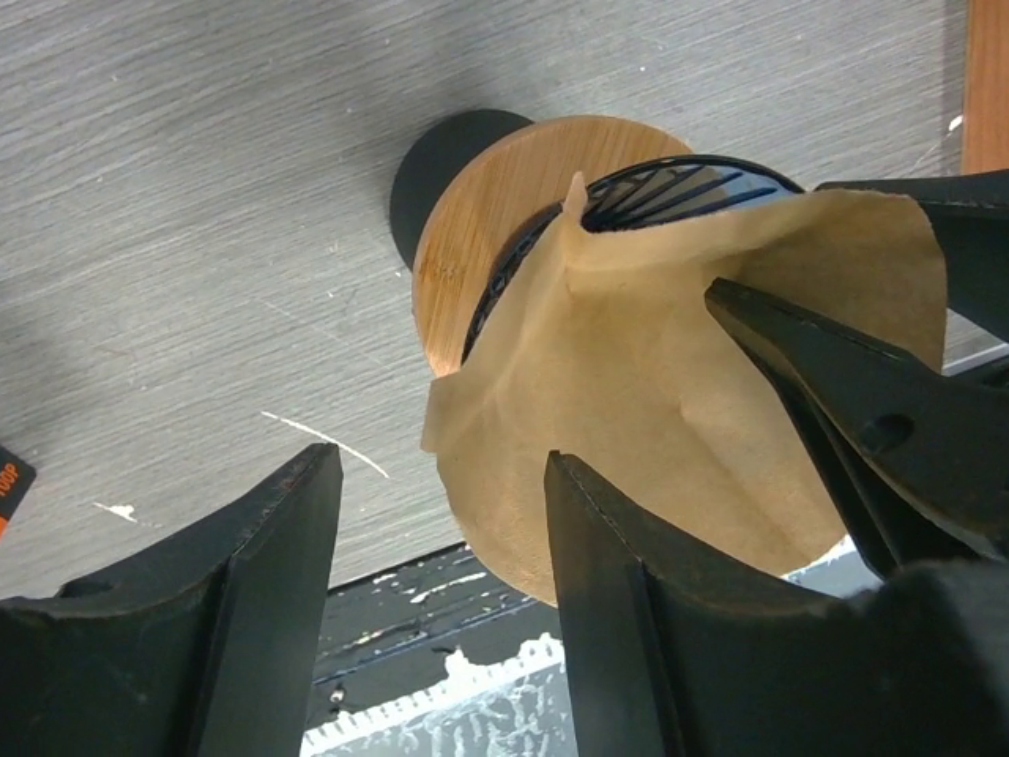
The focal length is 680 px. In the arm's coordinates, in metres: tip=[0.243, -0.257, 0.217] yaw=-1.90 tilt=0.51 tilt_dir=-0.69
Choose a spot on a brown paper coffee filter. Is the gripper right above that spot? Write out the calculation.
Brown paper coffee filter: at (669, 382)
Spot straight below the gripper: (361, 262)
Offset right in the picture: about 0.060 m
Offset up in the picture: about 0.009 m, after correcting for the viewing angle (in raw pixels, the point is below the landing spot)
Picture right, in the arm's axes = (cos(yaw), sin(yaw)) = (cos(-1.90), sin(-1.90)) = (-0.323, -0.946)
Picture up, in the arm's axes = (-sin(yaw), cos(yaw)) = (0.946, -0.323)
Move = offset right * picture right + offset up * picture up = 0.060 * (-0.323, -0.946) + 0.009 * (0.946, -0.323) = (-0.011, -0.060) m
Target = tip + move = (0.243, -0.257) + (-0.011, -0.060) = (0.232, -0.317) m
Length of the move = sqrt((-0.011)^2 + (-0.060)^2) = 0.061 m
Lined up (within 0.02 m)? 0.061 >= 0.02, so no
